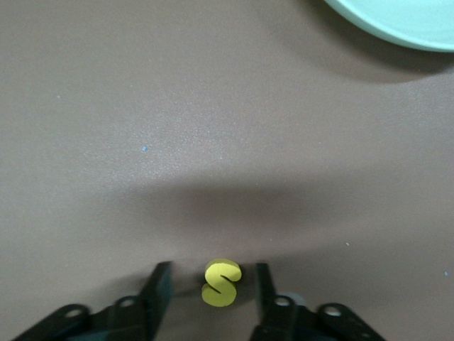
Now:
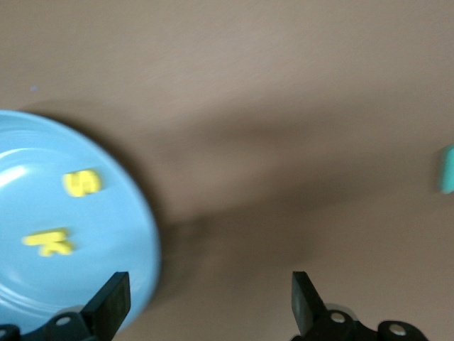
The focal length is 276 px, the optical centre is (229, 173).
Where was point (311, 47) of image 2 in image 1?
[97, 229]
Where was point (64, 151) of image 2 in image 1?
out of view
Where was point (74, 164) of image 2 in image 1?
out of view
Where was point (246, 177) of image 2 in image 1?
out of view
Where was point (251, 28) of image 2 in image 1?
[23, 198]
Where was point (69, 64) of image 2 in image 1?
out of view
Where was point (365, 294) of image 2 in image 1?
out of view
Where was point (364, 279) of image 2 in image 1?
out of view
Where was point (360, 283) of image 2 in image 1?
out of view
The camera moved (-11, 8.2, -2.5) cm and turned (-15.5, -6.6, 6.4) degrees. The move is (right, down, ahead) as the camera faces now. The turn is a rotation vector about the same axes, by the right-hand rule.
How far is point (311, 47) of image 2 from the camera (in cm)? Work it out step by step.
Same point in image 1: (97, 229)
Lens distortion: small
With the camera's turn undone = (97, 229) rotated by (15.5, 6.6, -6.4) degrees = (139, 164)
Disparity in x = 139 - 311 = -172 px
Pixels from centre = 139 - 229 = -90 px
Depth = (focal length * move right - pixels from centre * move ahead) / disparity = (276 * (-11) - (-90) * (-2.5)) / (-172) = (-3036 - 225) / (-172) = -3261 / (-172) = 19.0 cm
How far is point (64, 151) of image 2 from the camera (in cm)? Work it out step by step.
Same point in image 1: out of view, so can't triangulate
Depth by eye ≈ 20.2 cm
